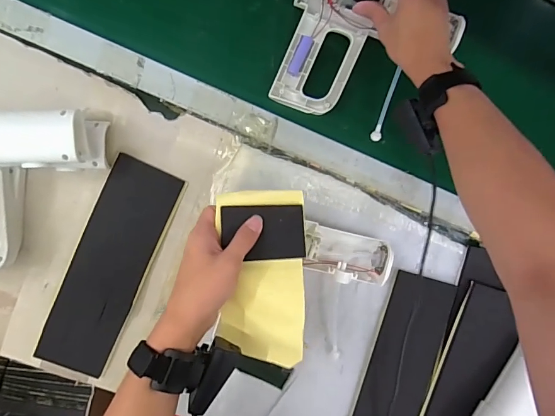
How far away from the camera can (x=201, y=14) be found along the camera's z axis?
1.748 feet

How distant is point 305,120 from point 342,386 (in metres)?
0.391

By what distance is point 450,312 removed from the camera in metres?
0.566

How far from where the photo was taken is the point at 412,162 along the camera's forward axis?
54.0 centimetres

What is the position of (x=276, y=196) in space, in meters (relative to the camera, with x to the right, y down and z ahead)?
(-0.001, -0.013, 0.444)

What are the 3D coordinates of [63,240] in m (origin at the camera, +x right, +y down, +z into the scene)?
(-0.283, 0.043, 0.517)

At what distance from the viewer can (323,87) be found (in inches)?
19.89

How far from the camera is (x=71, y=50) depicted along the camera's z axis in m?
0.497

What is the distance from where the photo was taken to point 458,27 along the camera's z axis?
1.634 feet

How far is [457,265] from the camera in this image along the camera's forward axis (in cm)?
56.4

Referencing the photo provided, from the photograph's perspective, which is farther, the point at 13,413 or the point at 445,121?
the point at 13,413

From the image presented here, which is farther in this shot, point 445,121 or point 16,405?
point 16,405

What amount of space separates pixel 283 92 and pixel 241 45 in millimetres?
95

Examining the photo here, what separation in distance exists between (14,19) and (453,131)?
536 mm

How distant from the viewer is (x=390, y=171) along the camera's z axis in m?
0.552

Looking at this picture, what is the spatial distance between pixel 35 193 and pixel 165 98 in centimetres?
21.2

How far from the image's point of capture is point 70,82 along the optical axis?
0.492 metres

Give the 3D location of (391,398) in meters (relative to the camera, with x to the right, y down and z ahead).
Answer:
(0.175, 0.290, 0.586)

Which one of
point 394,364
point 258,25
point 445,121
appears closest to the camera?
point 445,121

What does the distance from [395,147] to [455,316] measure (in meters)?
0.262

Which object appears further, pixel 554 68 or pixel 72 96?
pixel 554 68

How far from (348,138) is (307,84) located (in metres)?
0.096

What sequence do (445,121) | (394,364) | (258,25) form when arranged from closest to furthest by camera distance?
(445,121), (258,25), (394,364)
